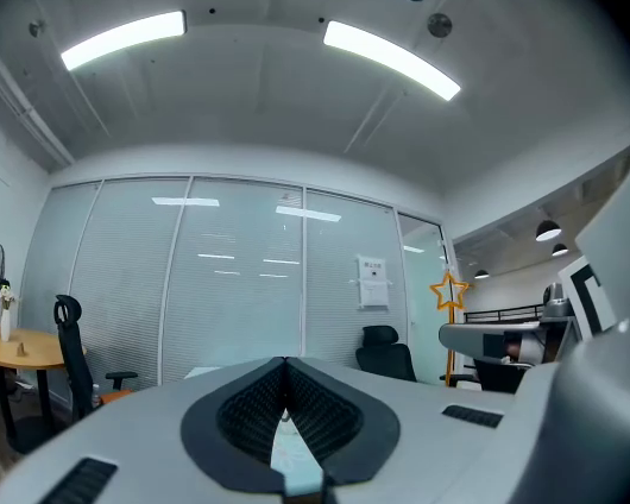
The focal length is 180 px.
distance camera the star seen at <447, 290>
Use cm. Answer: Looking through the camera, the star seen at <447, 290> is about 217.5 centimetres away.
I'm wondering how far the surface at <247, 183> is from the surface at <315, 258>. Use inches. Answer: The actual distance between the surface at <315, 258> and the surface at <247, 183> is close to 38.0 inches.
